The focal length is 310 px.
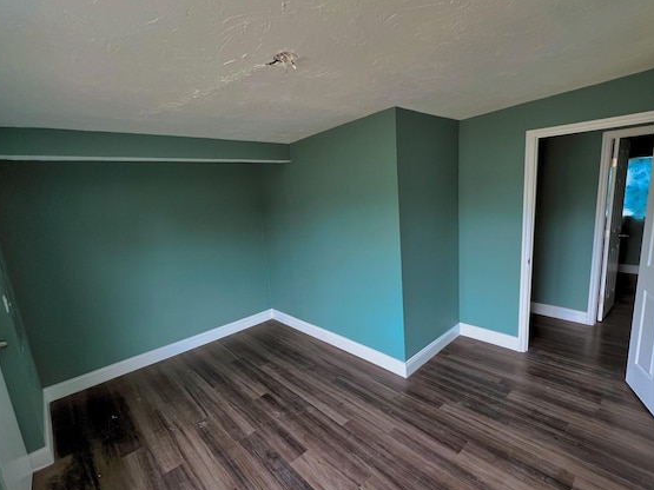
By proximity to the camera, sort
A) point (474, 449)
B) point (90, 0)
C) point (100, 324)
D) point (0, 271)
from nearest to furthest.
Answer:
1. point (90, 0)
2. point (474, 449)
3. point (0, 271)
4. point (100, 324)

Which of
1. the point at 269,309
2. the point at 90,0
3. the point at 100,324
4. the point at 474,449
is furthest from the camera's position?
the point at 269,309

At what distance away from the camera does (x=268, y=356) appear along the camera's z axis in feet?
11.0

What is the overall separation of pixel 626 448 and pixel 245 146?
3.84 metres

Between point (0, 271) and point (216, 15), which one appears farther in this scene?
point (0, 271)

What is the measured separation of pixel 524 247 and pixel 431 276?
0.88 metres

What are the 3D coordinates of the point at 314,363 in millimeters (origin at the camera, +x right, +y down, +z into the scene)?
(-118, 1205, 3132)

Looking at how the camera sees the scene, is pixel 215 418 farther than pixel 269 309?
No

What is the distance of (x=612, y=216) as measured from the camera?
126 inches

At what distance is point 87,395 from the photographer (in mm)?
2961

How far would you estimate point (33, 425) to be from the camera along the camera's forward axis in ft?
7.01

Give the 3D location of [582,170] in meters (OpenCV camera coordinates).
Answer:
(2.87, -0.83, 3.30)

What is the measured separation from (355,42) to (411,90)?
818 millimetres

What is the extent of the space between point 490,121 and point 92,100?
3040mm

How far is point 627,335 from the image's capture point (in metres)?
3.05

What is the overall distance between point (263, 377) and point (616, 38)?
133 inches

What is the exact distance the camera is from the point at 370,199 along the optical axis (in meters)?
2.73

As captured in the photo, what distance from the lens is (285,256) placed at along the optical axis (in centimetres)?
394

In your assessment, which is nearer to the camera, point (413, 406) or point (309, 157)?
point (413, 406)

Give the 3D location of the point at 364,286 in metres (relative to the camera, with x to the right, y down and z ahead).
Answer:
(0.38, 0.41, 2.96)

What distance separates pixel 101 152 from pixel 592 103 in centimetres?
376

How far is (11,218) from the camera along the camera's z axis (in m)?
2.70

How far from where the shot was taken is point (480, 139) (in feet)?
9.61
